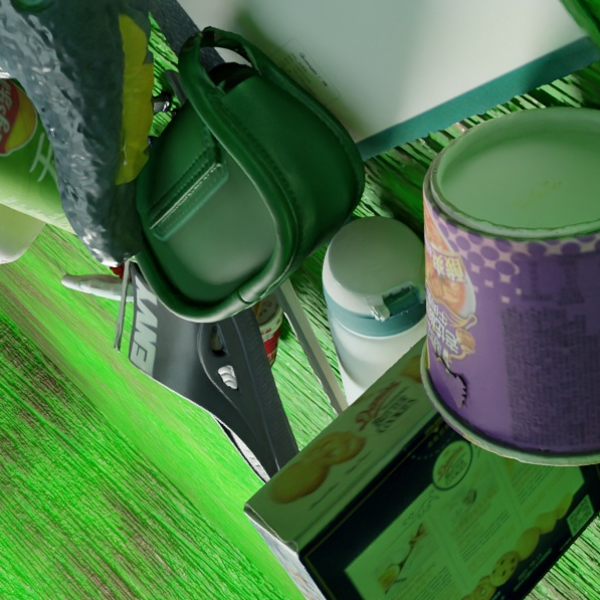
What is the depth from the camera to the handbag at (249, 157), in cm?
47.0
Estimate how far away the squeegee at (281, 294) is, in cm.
65.5
